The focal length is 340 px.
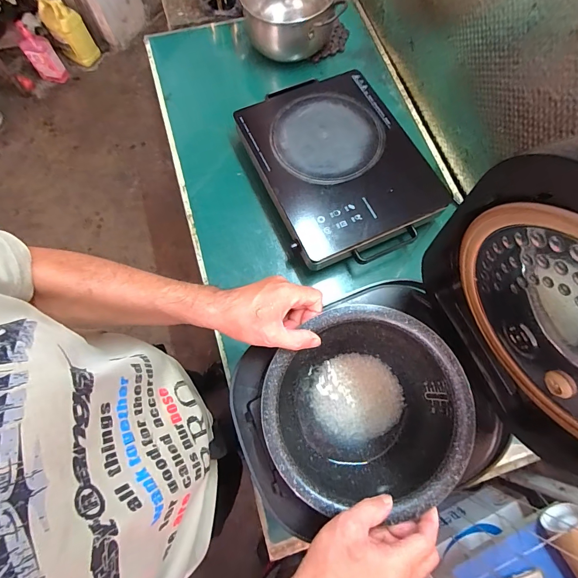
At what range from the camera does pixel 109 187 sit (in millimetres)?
1793

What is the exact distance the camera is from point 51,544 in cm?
20.1

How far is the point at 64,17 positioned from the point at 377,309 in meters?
2.37

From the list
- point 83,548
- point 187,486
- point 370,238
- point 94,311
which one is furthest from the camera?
point 370,238

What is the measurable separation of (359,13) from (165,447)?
3.853ft

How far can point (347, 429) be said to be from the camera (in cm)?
49.4

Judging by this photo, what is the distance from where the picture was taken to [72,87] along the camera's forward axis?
6.739ft

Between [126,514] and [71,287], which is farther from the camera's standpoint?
[71,287]

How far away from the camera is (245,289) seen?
404 mm

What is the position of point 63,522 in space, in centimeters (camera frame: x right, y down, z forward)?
(-14.1, 14.6, 21.4)

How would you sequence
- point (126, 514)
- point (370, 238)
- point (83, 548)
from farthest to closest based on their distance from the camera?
1. point (370, 238)
2. point (126, 514)
3. point (83, 548)

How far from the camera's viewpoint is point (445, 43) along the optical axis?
71.1 centimetres

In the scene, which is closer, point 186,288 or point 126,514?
point 126,514

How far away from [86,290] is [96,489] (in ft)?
0.67

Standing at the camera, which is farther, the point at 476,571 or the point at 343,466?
the point at 476,571

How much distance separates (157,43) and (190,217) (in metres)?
0.55

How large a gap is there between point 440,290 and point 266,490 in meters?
0.33

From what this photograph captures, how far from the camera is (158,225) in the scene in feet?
5.69

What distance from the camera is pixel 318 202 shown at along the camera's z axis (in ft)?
2.19

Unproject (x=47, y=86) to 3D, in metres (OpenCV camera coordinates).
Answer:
(-1.424, -1.194, 2.027)

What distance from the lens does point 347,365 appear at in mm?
513

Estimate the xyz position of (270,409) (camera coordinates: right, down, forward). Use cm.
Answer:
(-2.2, 13.8, 39.3)

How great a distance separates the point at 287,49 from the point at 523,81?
0.54 metres
